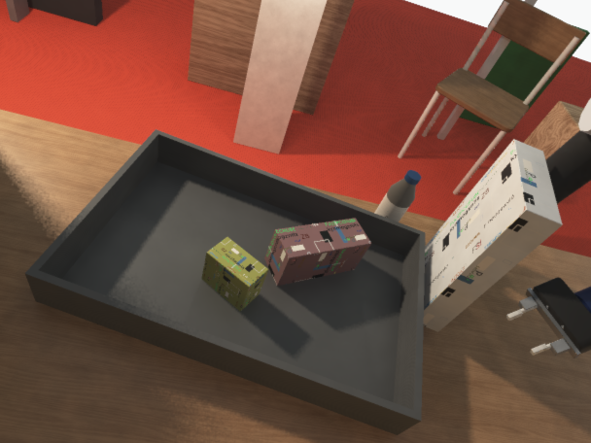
**Question:** If I drew a straight line from the surface at [71, 250] to the bottle at [399, 197], how long would it be in inches?
**Answer:** About 24.2 inches.

**Question:** How far back from the lens is the box at [489, 233] in inches?
**Answer:** About 25.2 inches.

**Question:** What is the depth value of the bottle at [399, 197] in inches?
**Answer:** About 33.2 inches.

